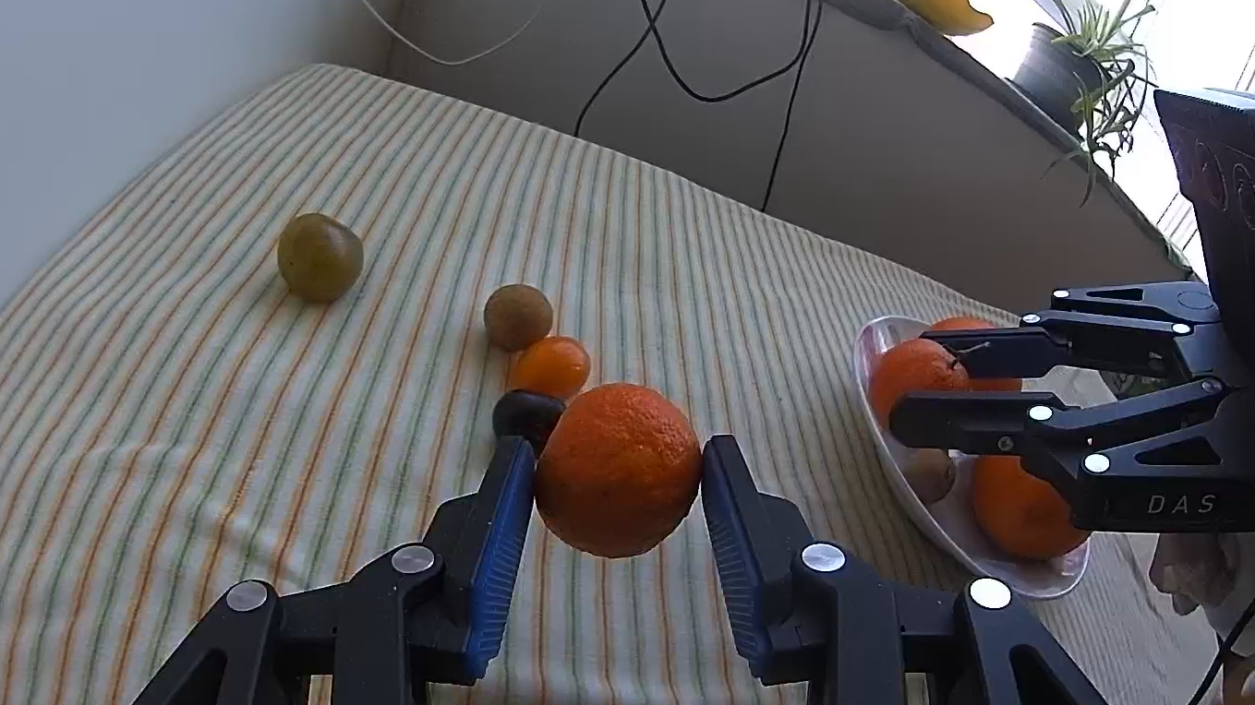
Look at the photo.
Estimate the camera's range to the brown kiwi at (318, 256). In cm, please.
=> Its depth is about 18 cm.
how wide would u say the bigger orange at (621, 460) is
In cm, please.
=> That'd be about 3 cm.
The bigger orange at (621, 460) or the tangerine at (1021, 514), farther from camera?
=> The tangerine, it's more distant.
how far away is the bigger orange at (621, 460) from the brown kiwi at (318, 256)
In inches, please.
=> Estimated: 6 in.
